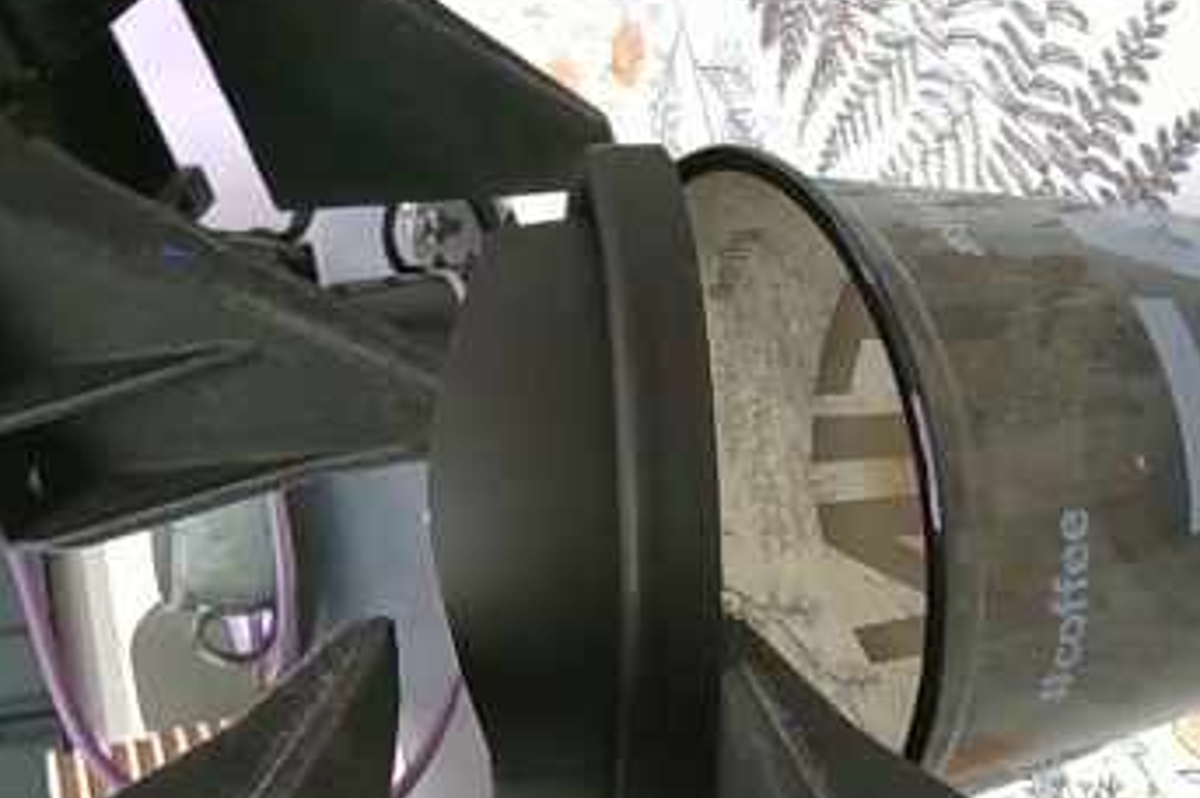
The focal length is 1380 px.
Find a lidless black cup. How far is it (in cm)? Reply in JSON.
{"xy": [1072, 470], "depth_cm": 14.7}
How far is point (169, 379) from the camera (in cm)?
20.0
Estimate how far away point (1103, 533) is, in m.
0.149
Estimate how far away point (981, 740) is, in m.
0.152
